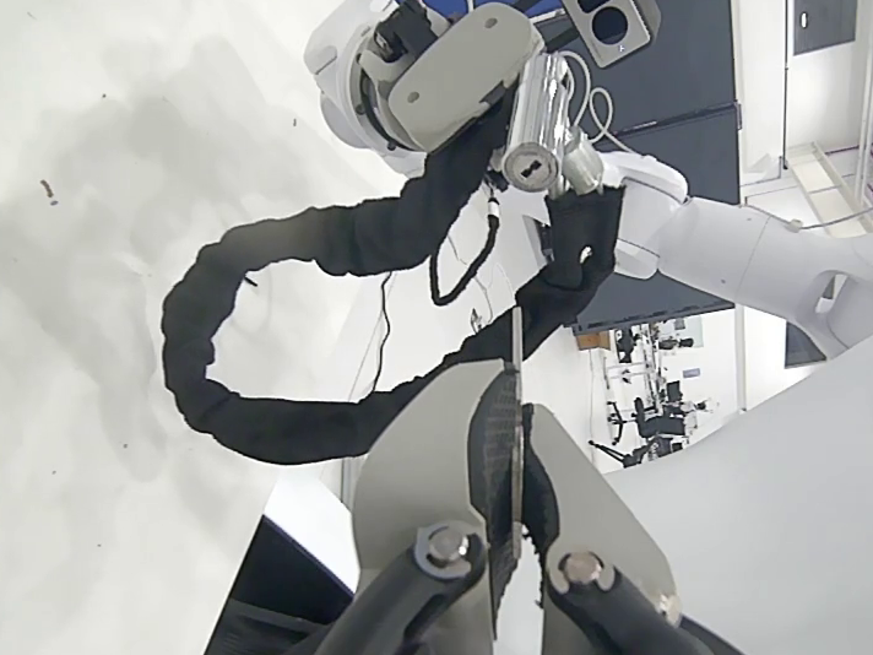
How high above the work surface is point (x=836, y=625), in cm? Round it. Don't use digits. Thirty-four centimetres
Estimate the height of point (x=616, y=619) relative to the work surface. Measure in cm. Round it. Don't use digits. Twenty-five centimetres
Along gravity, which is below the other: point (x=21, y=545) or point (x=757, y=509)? Point (x=21, y=545)
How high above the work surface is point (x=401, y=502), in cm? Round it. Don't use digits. Twenty-two centimetres
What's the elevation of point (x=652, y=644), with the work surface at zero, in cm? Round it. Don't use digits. Twenty-six centimetres
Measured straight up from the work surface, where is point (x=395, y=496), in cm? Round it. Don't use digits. Twenty-two centimetres
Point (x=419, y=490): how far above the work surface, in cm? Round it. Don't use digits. Twenty-two centimetres
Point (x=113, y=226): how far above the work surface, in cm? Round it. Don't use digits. Zero centimetres
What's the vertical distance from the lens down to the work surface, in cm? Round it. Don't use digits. Twenty-six centimetres
